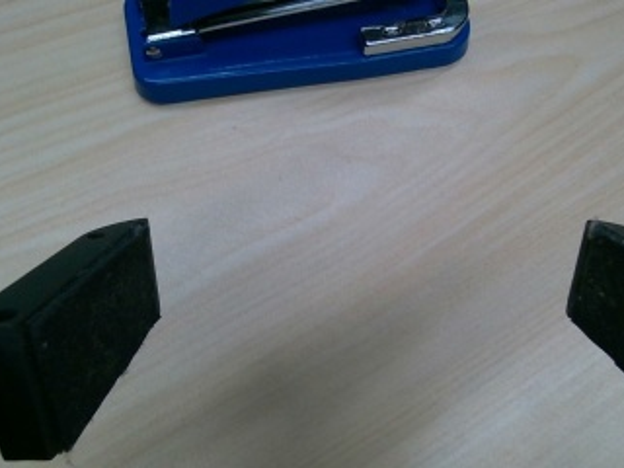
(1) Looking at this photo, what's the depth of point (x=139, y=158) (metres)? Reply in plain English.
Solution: Somewhere near 0.154 m.
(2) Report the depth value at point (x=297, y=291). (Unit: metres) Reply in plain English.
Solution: Point (x=297, y=291) sits about 0.139 m away.
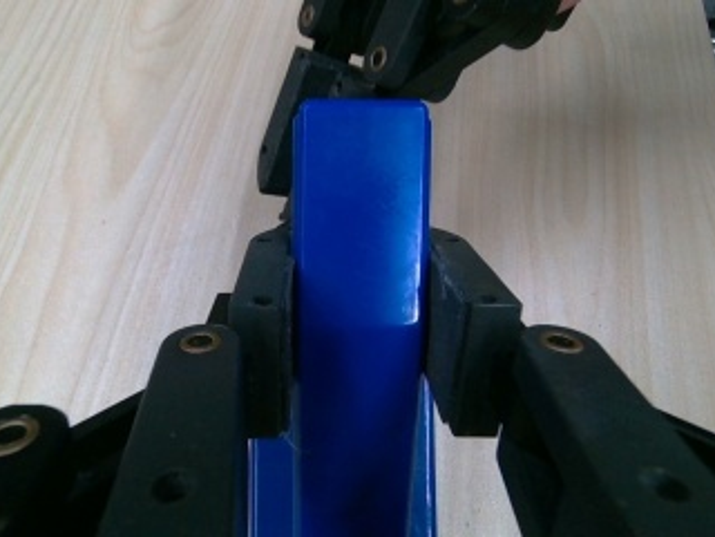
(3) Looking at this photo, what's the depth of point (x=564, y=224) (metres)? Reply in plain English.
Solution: Somewhere near 0.185 m.
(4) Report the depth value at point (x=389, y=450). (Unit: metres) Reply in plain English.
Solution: Point (x=389, y=450) sits about 0.088 m away.
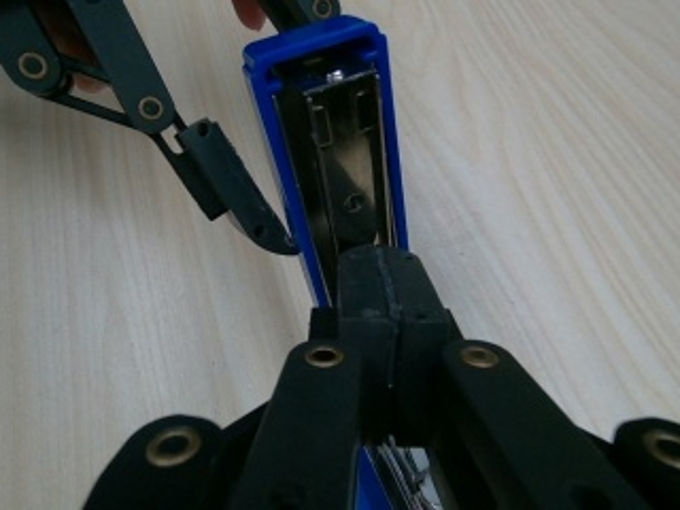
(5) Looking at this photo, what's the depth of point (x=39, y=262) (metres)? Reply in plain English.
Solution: Somewhere near 0.191 m.
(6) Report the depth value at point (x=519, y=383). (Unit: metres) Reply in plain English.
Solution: Point (x=519, y=383) sits about 0.066 m away.
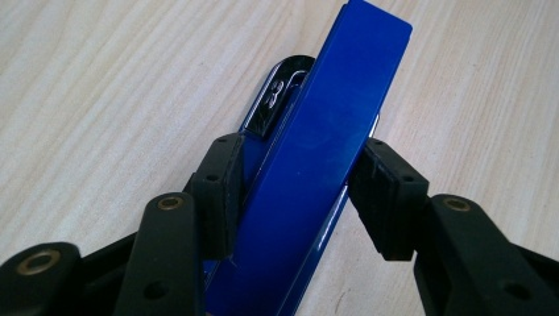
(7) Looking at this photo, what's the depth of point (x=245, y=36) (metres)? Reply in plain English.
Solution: Somewhere near 0.150 m.
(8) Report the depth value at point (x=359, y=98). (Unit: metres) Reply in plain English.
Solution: Point (x=359, y=98) sits about 0.094 m away.
